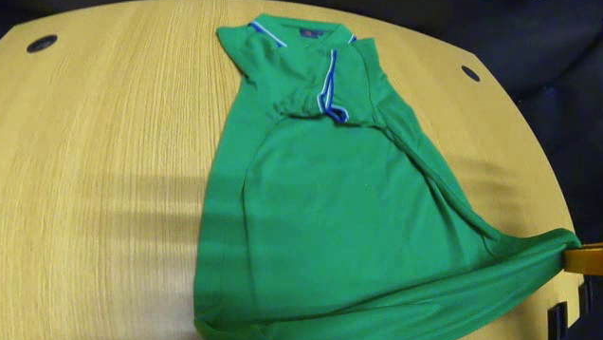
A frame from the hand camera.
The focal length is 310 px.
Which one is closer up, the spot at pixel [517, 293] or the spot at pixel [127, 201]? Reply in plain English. The spot at pixel [127, 201] sits closer.
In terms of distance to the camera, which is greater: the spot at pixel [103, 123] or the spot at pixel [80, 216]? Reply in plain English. The spot at pixel [103, 123] sits farther back.
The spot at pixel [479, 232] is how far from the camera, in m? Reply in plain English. Approximately 0.289 m.
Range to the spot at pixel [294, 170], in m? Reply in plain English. Its depth is about 0.258 m.
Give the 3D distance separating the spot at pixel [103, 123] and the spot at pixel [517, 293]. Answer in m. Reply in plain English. That's roughly 0.466 m.
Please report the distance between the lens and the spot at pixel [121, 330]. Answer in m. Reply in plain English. It's roughly 0.150 m from the lens.
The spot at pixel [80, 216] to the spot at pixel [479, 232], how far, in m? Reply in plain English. Close to 0.380 m.
